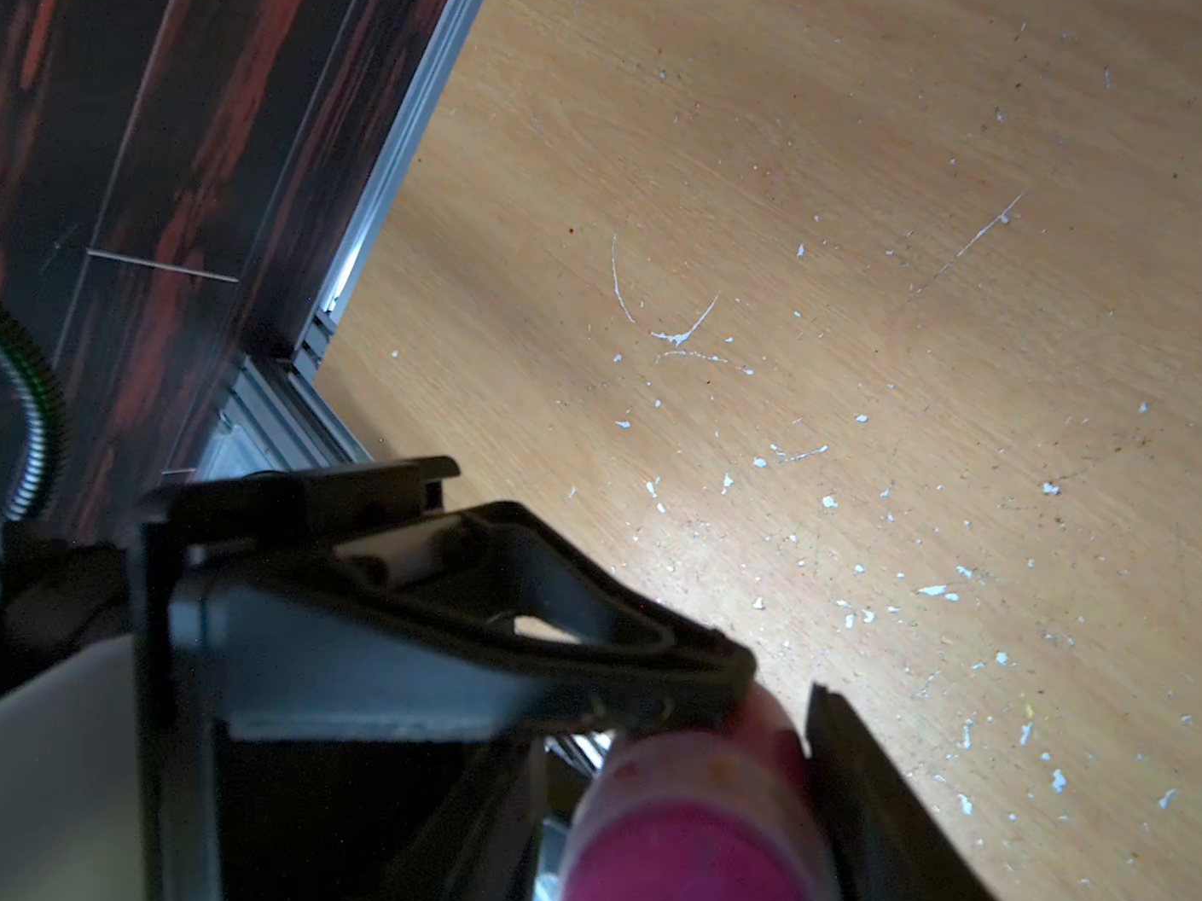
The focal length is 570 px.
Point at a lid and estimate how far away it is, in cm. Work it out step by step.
Position in the image: (693, 851)
Edges: (575, 860), (786, 860)
Span in the image = 786 − 575 = 211 px
Actual span ≈ 2.4 cm
Depth = focal length × actual span ÷ span in the image = 570 × 2.4 ÷ 211 = 6.5 cm
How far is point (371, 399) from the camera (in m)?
0.534
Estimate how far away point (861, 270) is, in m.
0.349
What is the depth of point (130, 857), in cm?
9.4
